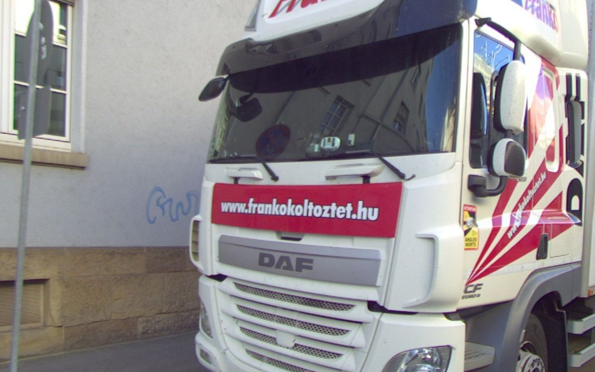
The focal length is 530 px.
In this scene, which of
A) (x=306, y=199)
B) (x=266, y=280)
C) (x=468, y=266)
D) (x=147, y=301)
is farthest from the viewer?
(x=147, y=301)

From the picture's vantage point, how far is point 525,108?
10.3 ft

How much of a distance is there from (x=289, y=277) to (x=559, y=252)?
6.45 ft

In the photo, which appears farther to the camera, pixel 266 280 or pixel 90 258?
pixel 90 258

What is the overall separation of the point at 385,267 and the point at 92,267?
3.98m

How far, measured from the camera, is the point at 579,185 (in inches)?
171

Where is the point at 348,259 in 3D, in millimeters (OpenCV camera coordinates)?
(308, 432, 3170)

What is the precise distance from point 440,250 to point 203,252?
208 cm

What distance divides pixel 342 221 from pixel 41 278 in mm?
3867

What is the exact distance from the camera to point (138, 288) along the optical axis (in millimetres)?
6219

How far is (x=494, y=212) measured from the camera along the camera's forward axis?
3.20m

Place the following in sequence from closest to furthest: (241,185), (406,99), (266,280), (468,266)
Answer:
(468,266), (406,99), (266,280), (241,185)

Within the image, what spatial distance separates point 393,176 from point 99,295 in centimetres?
411

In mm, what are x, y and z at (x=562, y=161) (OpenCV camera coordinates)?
(2086, -176, 4203)

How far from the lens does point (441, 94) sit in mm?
3047

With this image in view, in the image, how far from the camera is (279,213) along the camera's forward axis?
3600 mm

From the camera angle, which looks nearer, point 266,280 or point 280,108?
point 266,280

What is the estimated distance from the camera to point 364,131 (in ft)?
10.5

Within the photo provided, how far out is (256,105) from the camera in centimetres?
420

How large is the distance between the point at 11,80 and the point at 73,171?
107 centimetres

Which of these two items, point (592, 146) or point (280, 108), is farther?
point (592, 146)

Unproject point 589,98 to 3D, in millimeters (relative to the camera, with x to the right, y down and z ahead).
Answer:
(2316, -659, 4278)

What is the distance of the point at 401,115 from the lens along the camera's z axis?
124 inches
